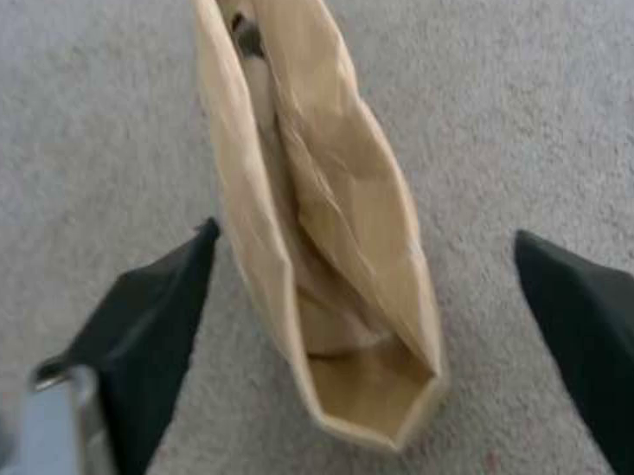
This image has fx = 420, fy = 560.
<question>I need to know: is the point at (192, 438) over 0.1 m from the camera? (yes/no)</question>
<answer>Yes.</answer>
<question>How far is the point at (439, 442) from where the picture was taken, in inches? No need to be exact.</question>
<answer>6 in.</answer>
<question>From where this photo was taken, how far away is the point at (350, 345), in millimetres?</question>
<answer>148 mm.</answer>
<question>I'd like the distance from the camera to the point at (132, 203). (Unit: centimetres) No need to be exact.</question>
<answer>20 cm.</answer>
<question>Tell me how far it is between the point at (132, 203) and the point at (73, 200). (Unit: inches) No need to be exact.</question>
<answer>1 in.</answer>
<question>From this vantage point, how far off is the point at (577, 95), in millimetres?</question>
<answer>207 mm.</answer>
